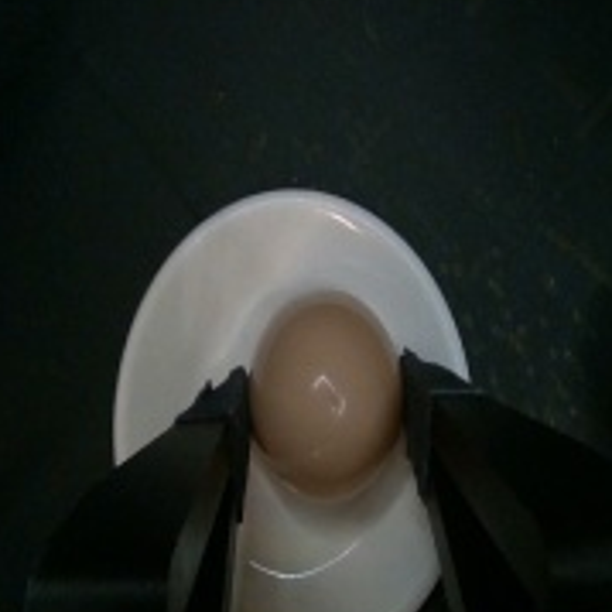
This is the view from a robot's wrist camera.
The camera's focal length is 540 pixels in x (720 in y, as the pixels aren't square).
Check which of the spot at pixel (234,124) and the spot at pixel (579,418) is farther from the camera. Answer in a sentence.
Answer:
The spot at pixel (234,124) is the farther one.
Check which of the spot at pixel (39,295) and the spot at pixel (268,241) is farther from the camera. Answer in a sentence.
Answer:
The spot at pixel (39,295) is the farther one.
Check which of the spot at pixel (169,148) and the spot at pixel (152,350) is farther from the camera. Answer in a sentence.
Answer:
The spot at pixel (169,148) is the farther one.
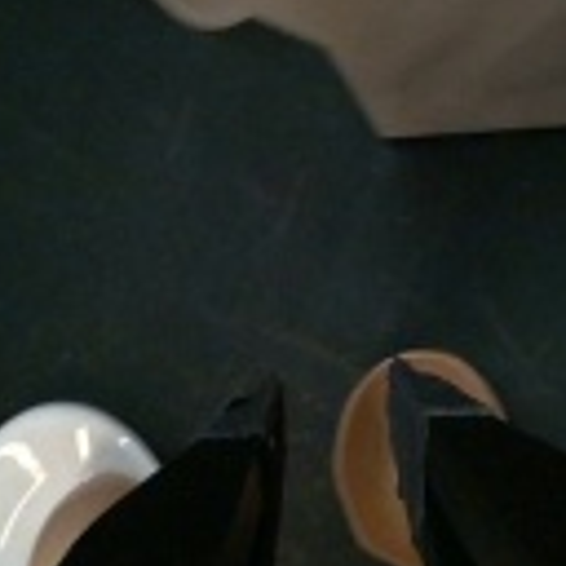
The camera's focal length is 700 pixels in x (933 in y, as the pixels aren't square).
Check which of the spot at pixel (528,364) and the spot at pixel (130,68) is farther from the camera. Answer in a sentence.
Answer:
The spot at pixel (130,68) is the farther one.
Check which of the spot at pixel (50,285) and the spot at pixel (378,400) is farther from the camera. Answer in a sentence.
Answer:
The spot at pixel (50,285) is the farther one.
